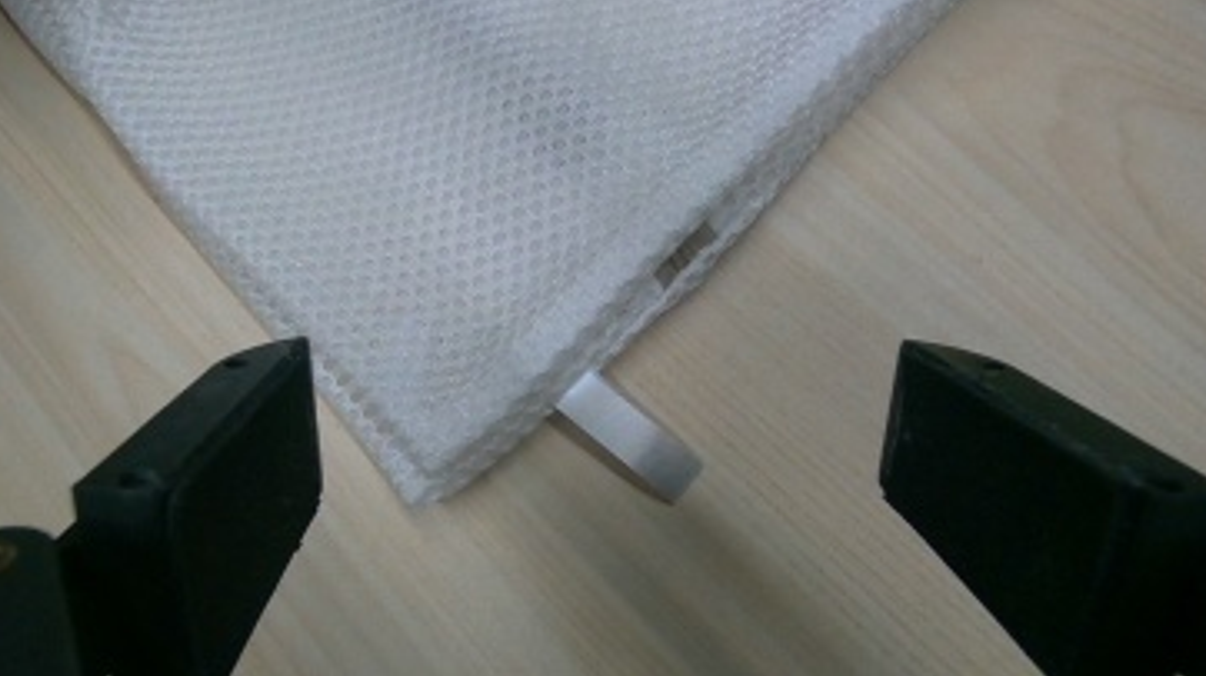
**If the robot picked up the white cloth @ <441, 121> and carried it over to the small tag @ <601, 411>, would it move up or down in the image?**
Down.

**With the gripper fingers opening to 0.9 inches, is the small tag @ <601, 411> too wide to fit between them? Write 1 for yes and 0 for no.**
0

